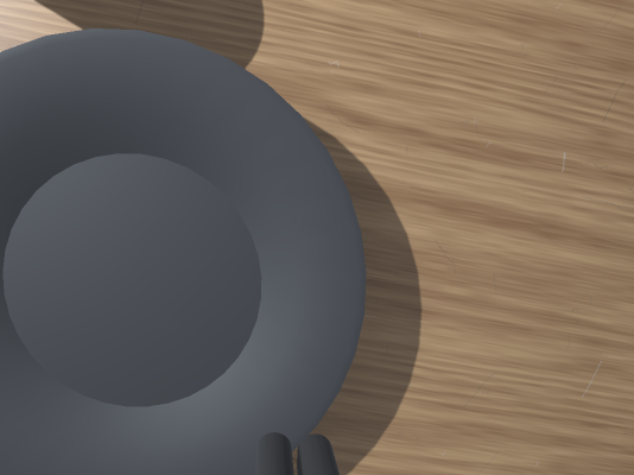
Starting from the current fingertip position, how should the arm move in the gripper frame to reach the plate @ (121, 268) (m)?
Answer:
0.064 left, 0.050 up, 0.049 forward
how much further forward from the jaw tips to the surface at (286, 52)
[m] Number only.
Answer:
0.054
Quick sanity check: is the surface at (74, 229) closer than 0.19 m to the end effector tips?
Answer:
yes
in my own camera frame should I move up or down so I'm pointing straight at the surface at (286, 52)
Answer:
up
